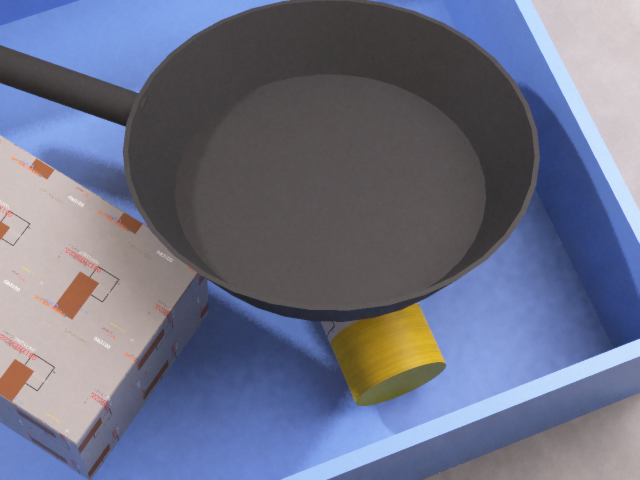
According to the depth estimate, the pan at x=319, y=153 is ninety-three centimetres from the camera.
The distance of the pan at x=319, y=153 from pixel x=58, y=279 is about eighteen centimetres.
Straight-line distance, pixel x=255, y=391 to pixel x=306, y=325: five centimetres.
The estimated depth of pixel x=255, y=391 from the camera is ninety-five centimetres.
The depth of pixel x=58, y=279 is eighty-seven centimetres.
